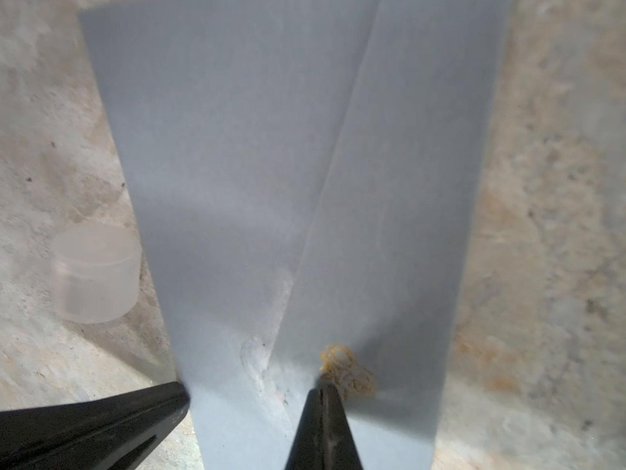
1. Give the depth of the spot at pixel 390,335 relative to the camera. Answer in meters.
0.078 meters
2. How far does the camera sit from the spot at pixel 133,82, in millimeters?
85 millimeters
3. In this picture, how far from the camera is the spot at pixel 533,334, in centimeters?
6.4 centimeters
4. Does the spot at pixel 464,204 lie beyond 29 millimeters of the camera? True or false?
True
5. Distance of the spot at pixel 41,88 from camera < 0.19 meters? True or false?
True
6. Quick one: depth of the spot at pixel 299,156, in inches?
2.9 inches
